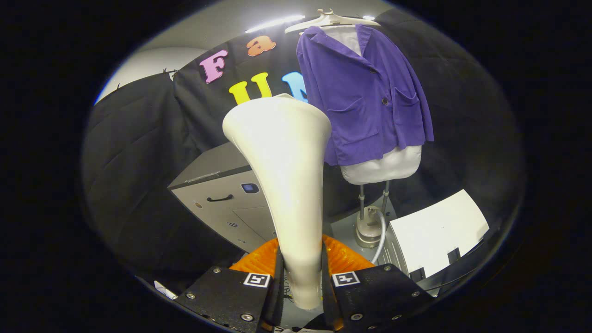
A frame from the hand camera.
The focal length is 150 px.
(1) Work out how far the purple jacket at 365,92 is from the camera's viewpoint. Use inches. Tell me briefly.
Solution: I'd say 14.1 in.
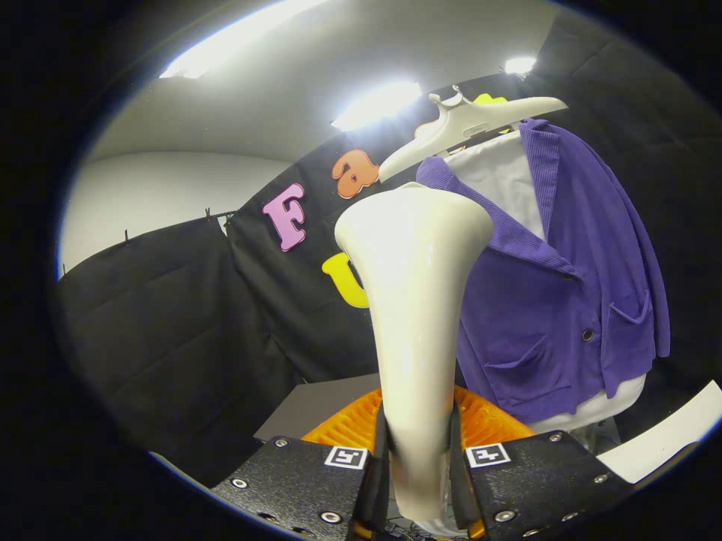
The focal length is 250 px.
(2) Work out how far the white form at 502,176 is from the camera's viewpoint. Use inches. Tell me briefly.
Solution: I'd say 11.5 in.
